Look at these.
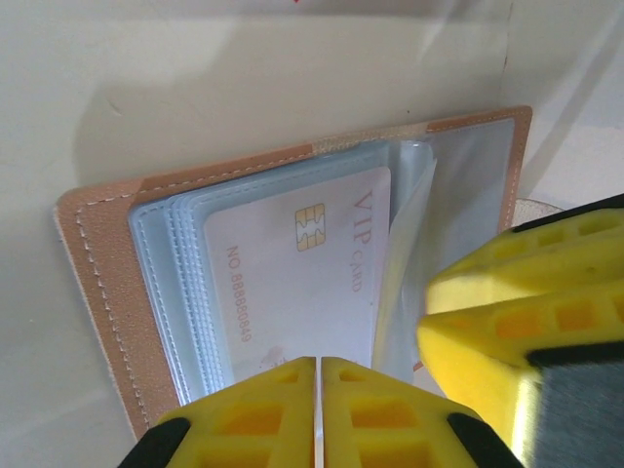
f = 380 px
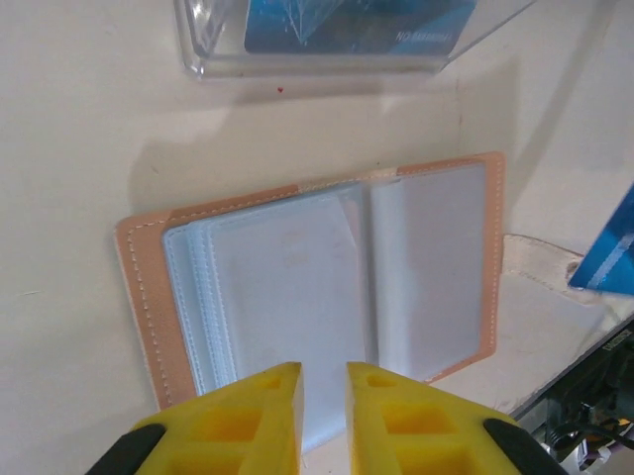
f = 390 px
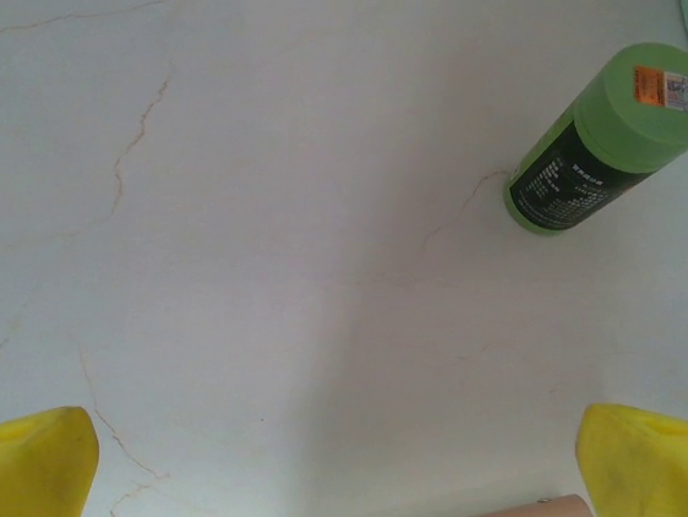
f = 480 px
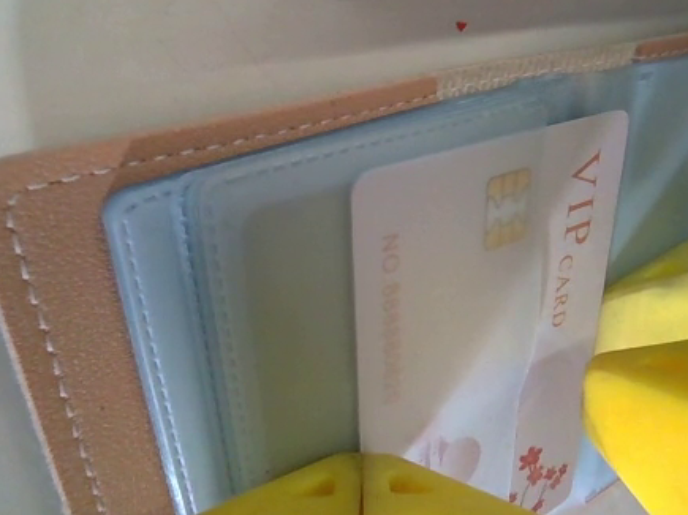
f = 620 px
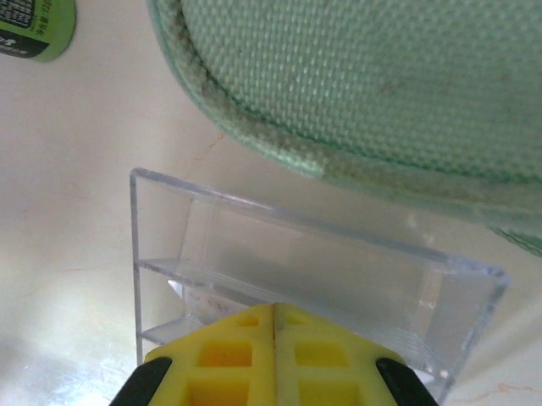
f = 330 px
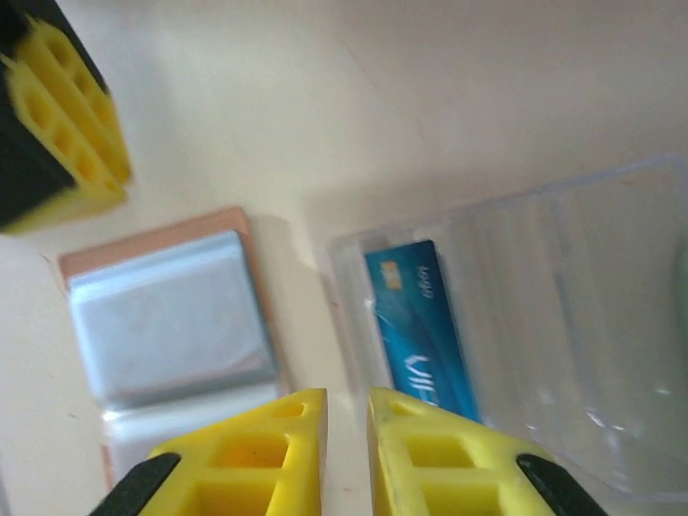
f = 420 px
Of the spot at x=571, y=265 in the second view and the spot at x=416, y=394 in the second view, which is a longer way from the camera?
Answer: spot at x=571, y=265 in the second view
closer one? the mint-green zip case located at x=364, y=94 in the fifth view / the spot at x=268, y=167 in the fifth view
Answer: mint-green zip case located at x=364, y=94 in the fifth view
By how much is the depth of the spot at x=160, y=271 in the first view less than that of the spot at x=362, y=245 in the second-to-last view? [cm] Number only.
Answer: 6.3
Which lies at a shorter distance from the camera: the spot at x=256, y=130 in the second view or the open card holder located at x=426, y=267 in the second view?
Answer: spot at x=256, y=130 in the second view
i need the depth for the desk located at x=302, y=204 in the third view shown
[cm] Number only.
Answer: 28.1
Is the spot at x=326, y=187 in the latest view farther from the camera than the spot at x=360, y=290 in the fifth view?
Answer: Yes.
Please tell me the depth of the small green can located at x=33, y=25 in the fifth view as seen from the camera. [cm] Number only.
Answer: 15.2
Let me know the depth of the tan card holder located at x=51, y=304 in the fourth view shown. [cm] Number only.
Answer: 6.7
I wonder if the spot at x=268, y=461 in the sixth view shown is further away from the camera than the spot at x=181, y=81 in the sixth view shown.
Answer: No.
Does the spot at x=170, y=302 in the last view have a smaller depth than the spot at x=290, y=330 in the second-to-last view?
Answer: No.
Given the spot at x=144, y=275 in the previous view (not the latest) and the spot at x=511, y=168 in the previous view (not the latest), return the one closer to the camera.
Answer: spot at x=511, y=168 in the previous view (not the latest)
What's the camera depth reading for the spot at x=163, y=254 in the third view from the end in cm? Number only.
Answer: 6.7
